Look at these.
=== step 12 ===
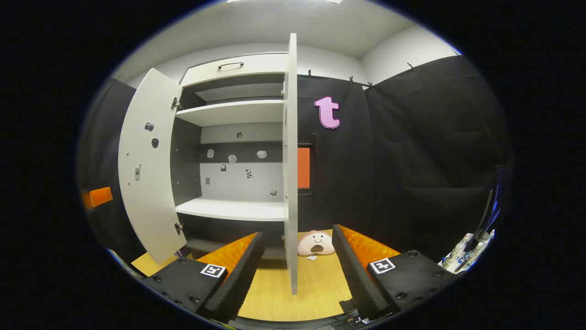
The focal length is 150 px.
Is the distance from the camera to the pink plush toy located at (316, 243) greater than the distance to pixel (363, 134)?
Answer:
No
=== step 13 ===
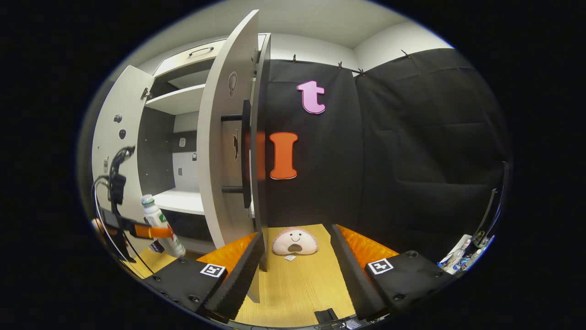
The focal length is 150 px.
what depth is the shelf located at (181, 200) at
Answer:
0.415 m
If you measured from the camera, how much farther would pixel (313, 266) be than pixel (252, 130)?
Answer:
0.162 m
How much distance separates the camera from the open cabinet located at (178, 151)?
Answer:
0.587 m
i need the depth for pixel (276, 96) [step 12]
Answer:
0.725 m
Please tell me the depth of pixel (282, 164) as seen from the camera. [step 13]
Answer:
0.844 m
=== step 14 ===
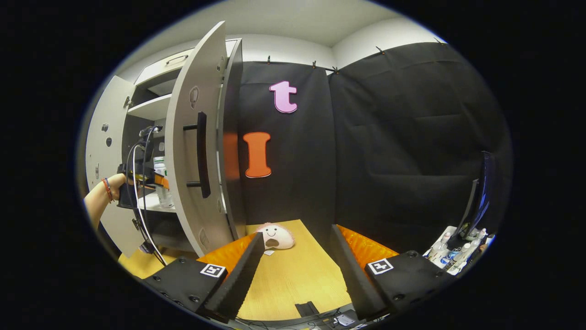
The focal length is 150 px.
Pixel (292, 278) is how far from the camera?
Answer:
0.432 m
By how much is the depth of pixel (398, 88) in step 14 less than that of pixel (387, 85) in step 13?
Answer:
0.134 m
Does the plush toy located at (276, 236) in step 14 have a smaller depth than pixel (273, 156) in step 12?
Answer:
Yes
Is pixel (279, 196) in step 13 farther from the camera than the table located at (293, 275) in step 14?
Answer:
Yes
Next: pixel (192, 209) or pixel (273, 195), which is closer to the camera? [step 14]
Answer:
Pixel (192, 209)
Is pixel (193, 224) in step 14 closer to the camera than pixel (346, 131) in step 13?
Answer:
Yes
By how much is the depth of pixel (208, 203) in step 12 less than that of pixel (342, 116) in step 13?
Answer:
0.337 m
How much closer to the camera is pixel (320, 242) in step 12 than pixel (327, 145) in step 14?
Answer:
0.352 m
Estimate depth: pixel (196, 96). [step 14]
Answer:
0.198 m
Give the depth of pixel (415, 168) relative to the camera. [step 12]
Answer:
0.733 m
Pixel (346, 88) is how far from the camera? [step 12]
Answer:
1.016 m
